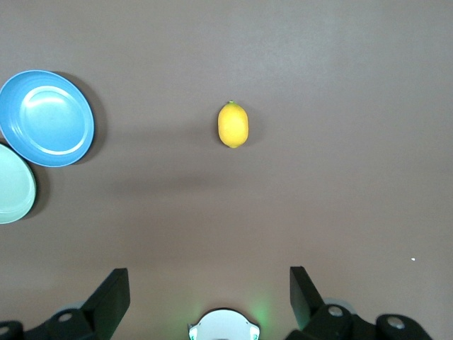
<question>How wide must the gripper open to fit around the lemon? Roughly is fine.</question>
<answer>6 centimeters.</answer>
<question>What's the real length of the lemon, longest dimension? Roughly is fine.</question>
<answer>9 centimeters.</answer>
